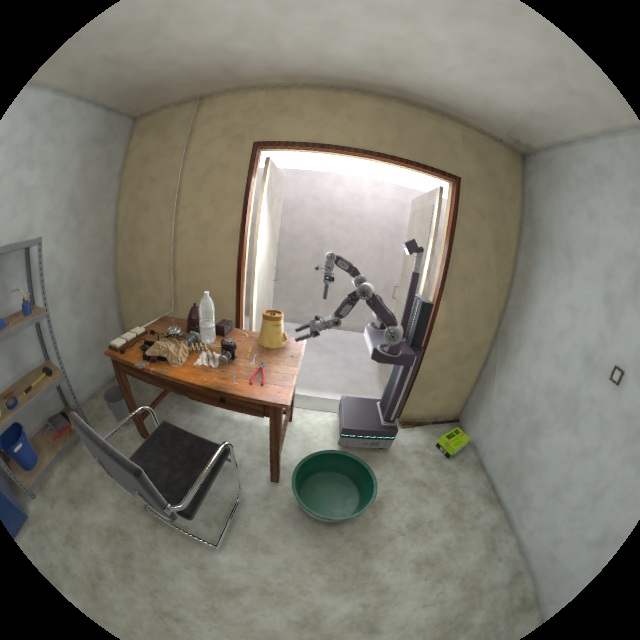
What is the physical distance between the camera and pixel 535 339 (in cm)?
113.1

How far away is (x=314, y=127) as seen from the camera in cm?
119.0

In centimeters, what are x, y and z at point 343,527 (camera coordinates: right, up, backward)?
(13.8, -122.1, -93.8)

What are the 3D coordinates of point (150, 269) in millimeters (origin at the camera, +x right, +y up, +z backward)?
(-1499, 447, -1587)

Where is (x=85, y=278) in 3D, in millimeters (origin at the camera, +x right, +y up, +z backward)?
(-2083, 369, -1219)

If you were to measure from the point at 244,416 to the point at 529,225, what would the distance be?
114.13 inches

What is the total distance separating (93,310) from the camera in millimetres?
1372

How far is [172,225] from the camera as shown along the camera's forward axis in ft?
4.724

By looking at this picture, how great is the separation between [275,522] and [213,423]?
0.953m

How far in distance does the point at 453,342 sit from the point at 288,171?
10.921 ft

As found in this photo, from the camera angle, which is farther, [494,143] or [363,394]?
[363,394]

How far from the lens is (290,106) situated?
1.127m

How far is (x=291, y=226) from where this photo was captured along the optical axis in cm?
337.4

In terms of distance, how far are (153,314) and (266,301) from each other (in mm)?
1165

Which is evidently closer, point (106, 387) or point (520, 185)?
point (520, 185)

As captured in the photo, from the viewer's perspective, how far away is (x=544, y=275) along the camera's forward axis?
41.86 inches

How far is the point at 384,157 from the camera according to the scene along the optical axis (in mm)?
1237

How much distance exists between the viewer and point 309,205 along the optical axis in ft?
10.659

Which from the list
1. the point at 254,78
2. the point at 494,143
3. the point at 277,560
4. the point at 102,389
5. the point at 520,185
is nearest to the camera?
the point at 277,560

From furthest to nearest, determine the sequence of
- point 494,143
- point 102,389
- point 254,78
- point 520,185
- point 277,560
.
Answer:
point 102,389
point 520,185
point 494,143
point 254,78
point 277,560

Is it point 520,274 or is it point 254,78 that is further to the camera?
point 520,274

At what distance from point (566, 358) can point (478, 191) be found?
1.354 meters

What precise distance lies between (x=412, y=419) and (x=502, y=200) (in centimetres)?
214.4
